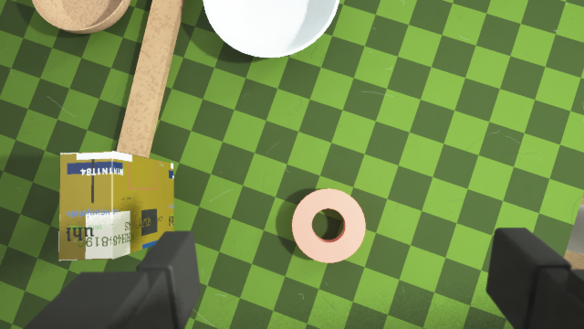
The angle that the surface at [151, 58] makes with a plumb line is 90 deg.
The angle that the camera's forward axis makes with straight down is 5 deg.
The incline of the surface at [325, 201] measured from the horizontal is 0 deg.
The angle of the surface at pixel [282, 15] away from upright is 90 deg.
